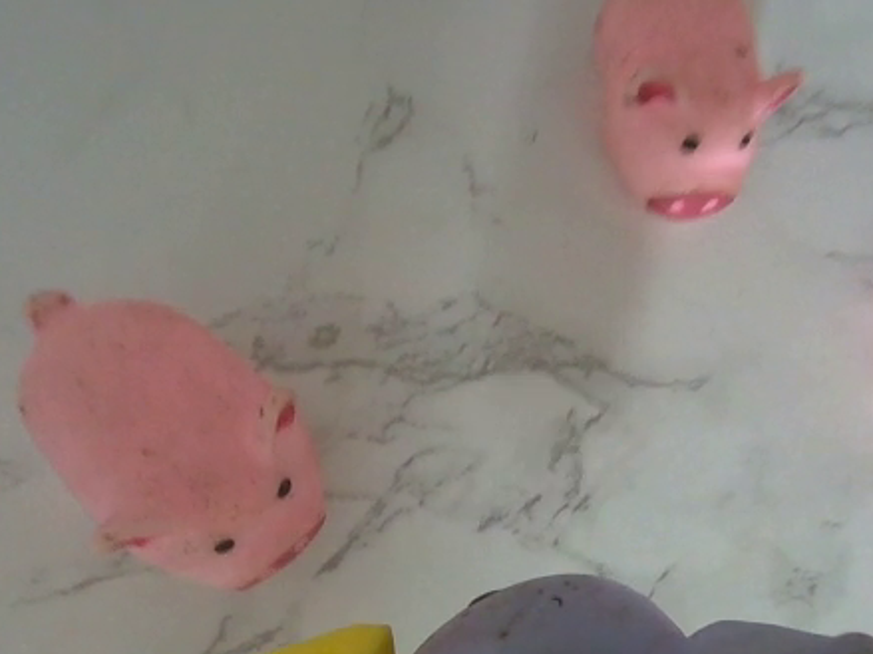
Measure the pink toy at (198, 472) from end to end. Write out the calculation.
True size: about 4.6 cm
Endpoints: (35, 348), (301, 550)
Size in pixels = sqrt((301 - 35)^2 + (550 - 348)^2) = 334 px
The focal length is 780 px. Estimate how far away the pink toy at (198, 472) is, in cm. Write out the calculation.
Depth = focal length * true size / size in pixels = 780 * 4.6 / 334 = 10.7 cm
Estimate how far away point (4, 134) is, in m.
0.131
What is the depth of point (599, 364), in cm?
14.9
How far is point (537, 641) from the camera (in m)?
0.077
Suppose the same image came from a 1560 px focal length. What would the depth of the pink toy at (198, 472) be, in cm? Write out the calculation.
Depth = focal length * true size / size in pixels = 1560 * 4.6 / 334 = 21.5 cm
